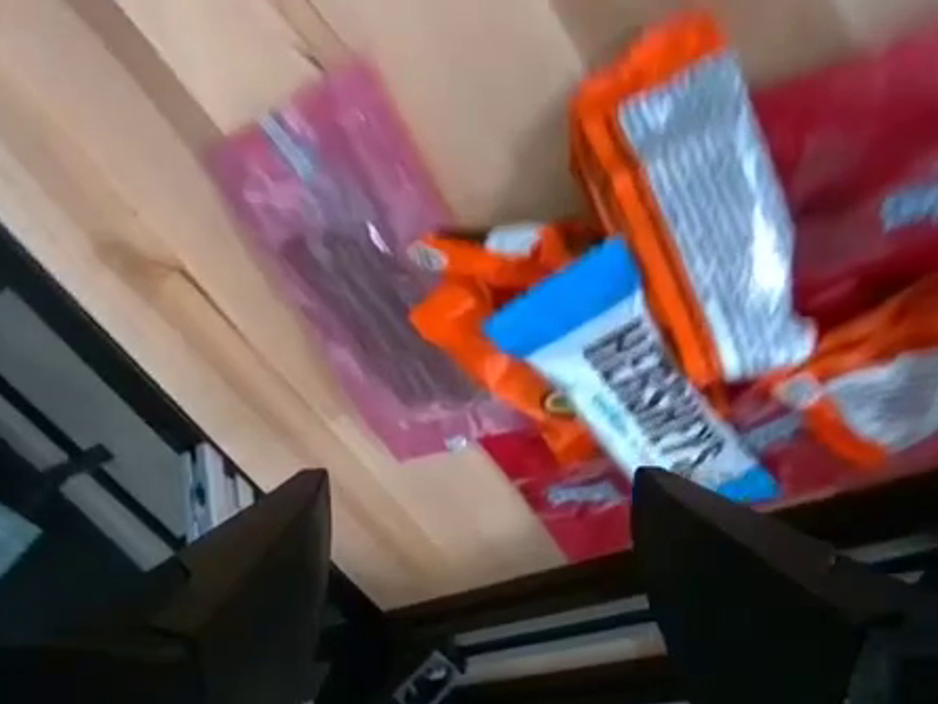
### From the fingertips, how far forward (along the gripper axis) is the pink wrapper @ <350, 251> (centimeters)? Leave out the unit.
9.6

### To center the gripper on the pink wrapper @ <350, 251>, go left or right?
left

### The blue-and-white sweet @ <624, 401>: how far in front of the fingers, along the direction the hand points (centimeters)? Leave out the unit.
5.2

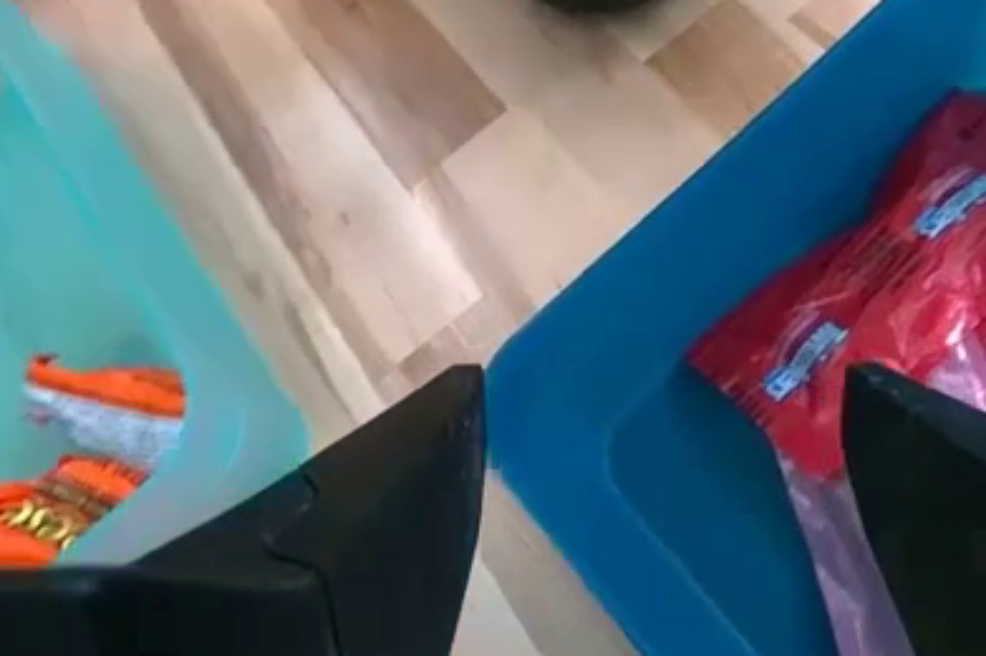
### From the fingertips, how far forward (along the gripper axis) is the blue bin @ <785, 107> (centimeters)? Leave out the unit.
8.6

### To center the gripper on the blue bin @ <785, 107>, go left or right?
right

